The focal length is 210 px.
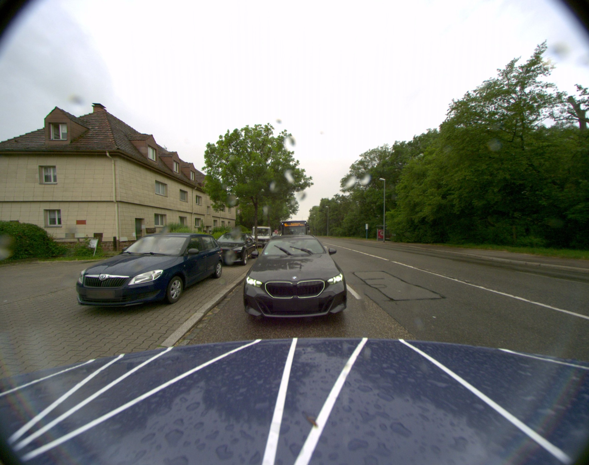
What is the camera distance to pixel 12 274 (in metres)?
7.99

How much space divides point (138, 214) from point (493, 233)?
29.5 meters

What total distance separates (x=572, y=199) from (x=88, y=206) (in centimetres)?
2888

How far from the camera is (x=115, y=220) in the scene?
12.8 m

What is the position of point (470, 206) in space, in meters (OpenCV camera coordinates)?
(15.49, -2.52, 18.34)

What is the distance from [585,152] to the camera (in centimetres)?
1116

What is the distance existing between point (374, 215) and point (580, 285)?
49374 millimetres

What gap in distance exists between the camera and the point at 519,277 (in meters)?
7.22

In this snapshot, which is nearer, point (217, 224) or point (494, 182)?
point (494, 182)

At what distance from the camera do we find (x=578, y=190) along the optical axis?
39.7ft

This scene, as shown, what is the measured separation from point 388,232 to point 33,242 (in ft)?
146

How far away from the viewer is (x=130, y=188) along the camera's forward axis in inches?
539

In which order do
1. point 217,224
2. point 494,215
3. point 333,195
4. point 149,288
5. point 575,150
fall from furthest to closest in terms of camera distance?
1. point 333,195
2. point 217,224
3. point 494,215
4. point 575,150
5. point 149,288

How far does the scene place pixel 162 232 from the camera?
16386 mm

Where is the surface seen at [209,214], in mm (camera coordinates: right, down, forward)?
(-11598, -2710, 27764)

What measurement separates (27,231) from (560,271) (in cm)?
2544

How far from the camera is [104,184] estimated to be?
1267 centimetres

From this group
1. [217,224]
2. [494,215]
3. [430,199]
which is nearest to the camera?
[494,215]

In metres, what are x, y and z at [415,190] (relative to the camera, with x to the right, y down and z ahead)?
(14.24, -5.25, 24.52)

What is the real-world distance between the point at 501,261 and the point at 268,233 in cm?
1688

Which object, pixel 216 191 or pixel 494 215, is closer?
pixel 216 191

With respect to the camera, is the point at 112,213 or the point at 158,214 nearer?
the point at 112,213

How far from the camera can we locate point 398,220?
31.8 metres
